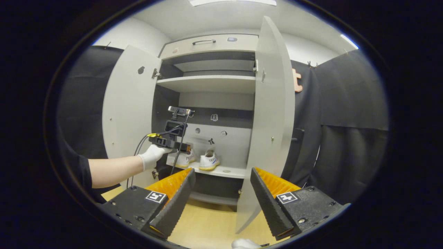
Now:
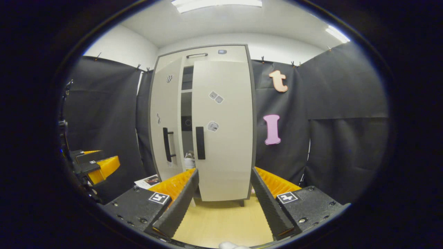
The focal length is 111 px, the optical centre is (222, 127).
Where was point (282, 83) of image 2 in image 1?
[297, 82]
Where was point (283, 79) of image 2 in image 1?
[298, 78]
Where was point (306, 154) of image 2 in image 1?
[313, 161]
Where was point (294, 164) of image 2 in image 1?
[299, 171]
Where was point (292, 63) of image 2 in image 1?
[308, 63]
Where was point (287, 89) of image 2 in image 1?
[301, 89]
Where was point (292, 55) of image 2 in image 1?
[308, 56]
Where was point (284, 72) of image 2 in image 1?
[300, 71]
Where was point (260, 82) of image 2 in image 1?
hidden
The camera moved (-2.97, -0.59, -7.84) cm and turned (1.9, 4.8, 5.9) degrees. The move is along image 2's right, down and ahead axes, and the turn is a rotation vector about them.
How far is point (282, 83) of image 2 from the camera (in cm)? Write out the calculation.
In image 1: (297, 82)
Lens distortion: too large to triangulate
Depth by eye ≈ 98.2 cm
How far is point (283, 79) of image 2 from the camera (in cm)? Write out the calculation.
In image 1: (298, 78)
Lens distortion: too large to triangulate
Depth by eye ≈ 98.2 cm
